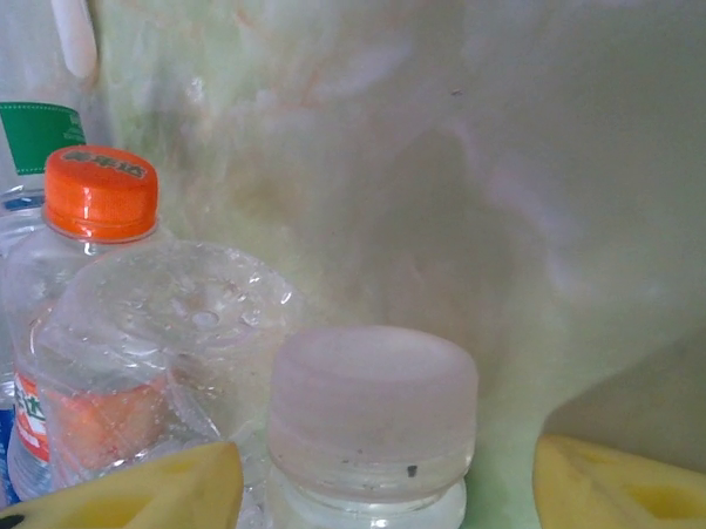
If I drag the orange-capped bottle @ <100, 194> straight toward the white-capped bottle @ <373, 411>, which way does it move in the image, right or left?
right
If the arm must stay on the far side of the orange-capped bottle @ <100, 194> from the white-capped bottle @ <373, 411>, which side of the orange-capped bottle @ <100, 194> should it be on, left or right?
left
